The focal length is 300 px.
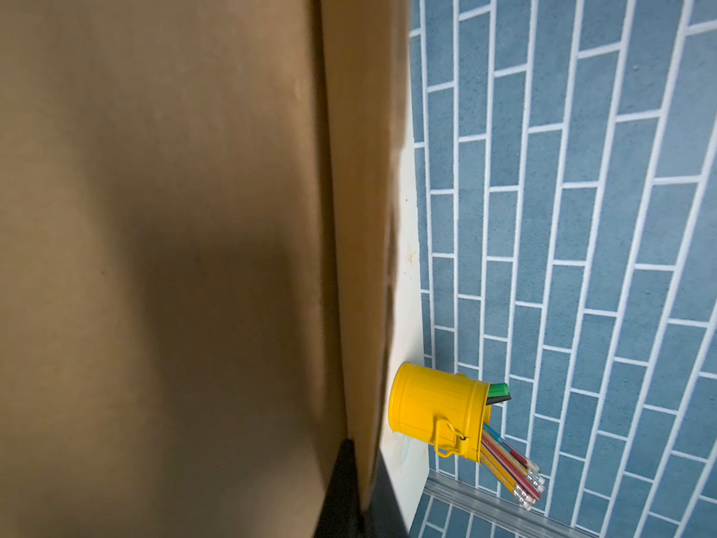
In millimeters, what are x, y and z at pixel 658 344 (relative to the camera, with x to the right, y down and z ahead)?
(383, 90, 387)

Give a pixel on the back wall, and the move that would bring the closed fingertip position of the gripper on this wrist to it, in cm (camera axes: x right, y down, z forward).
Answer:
[517, 296], offset (23.9, -1.5, 36.2)

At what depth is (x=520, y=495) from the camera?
33.4 centimetres

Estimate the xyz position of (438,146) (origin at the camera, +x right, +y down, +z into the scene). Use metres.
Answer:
(0.115, -0.162, 0.441)

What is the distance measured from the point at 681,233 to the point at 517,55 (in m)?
0.263

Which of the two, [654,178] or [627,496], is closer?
[654,178]

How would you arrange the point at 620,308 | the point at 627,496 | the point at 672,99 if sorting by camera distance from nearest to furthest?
the point at 672,99
the point at 620,308
the point at 627,496

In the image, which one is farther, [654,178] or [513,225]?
[513,225]

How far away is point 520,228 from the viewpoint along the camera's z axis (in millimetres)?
422

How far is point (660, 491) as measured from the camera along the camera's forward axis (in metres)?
0.447

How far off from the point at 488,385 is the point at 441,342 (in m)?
0.165

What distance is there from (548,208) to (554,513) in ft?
1.774

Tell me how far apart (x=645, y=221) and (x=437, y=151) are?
10.09 inches

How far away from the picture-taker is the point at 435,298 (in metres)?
0.522

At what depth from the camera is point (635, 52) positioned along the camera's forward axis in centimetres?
31.9

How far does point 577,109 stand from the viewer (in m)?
0.354

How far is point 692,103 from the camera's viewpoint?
30.9 centimetres

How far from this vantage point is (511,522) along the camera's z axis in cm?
58.2
